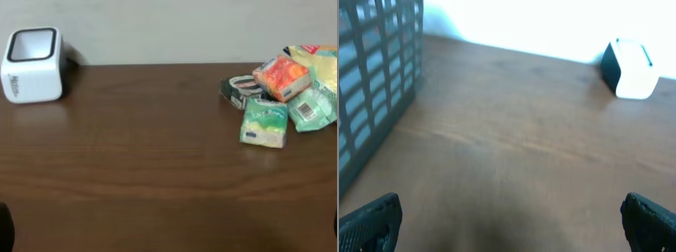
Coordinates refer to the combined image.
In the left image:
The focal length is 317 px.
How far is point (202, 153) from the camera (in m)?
0.381
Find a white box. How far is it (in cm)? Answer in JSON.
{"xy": [34, 65], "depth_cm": 47.1}
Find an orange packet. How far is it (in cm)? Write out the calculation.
Pixel: (281, 77)
Opposite edges: (265, 89), (302, 65)
Apparent size = √((302 − 265)² + (89 − 65)²) = 44 px
Physical size ≈ 5.6 cm
Depth = focal length × physical size ÷ apparent size = 317 × 5.6 ÷ 44 = 40.3 cm
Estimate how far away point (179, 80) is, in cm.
55.4
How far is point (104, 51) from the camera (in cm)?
60.9
